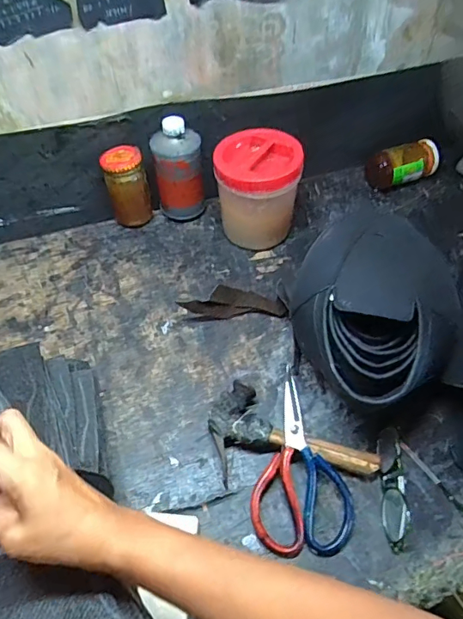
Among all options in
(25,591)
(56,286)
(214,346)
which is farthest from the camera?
(56,286)

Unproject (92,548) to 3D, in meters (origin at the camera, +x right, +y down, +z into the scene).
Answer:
(-0.095, 0.164, 0.327)

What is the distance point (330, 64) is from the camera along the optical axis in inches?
28.76

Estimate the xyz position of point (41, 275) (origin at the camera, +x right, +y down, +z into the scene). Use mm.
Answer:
(-282, -50, 718)

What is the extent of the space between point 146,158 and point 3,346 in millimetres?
346

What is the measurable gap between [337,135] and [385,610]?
2.360 ft

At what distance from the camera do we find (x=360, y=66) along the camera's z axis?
74.1 centimetres

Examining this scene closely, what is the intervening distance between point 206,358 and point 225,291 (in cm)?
9.9

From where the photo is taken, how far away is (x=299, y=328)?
1.909ft

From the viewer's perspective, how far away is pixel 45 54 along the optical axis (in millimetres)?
618

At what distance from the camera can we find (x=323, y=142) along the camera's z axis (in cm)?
81.8

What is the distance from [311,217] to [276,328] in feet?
0.756

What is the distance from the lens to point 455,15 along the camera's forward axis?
0.714 m

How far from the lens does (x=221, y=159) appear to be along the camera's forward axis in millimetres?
661

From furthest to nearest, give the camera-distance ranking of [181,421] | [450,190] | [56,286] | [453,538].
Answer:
[450,190], [56,286], [181,421], [453,538]

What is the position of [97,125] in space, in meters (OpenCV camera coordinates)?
(-0.189, -0.260, 0.685)

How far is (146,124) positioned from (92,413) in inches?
17.58

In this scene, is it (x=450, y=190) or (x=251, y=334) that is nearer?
(x=251, y=334)

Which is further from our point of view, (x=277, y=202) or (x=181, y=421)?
(x=277, y=202)

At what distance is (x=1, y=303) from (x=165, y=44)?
0.423m

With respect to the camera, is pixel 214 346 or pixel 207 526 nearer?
pixel 207 526

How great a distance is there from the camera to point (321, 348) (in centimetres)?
51.2

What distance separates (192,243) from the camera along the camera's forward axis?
754 millimetres
